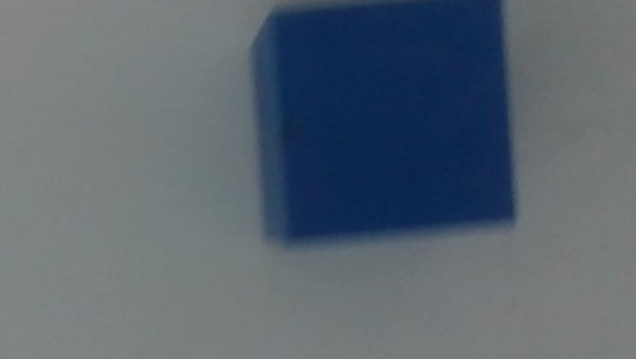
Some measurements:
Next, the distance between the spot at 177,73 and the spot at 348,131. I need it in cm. A straight line from the spot at 177,73 to the spot at 348,131 would be 6.5 centimetres long.
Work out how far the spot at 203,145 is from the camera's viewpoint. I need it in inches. The spot at 203,145 lies at roughly 11.0 inches from the camera.
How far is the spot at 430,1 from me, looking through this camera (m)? From where the picture was taken, the spot at 430,1 is about 0.237 metres away.
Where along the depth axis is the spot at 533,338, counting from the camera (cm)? The spot at 533,338 lies at roughly 28.9 centimetres from the camera.
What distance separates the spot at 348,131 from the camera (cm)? The spot at 348,131 sits 23.4 centimetres from the camera.
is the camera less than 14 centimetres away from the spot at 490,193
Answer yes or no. no
